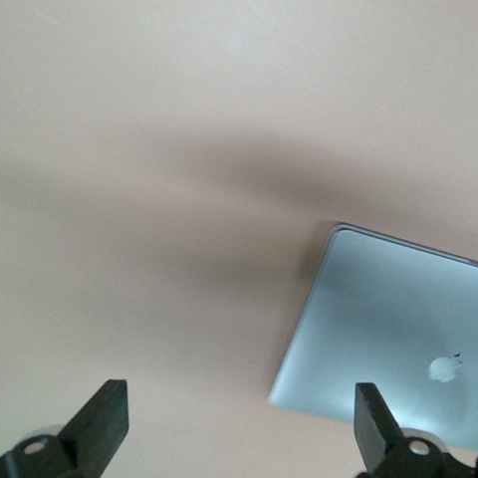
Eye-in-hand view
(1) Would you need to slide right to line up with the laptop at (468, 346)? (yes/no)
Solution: Yes.
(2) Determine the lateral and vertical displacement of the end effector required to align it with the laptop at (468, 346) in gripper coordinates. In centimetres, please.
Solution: 20.6 centimeters right and 5.6 centimeters down.
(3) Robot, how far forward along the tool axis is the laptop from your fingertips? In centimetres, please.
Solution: 20.5 centimeters.
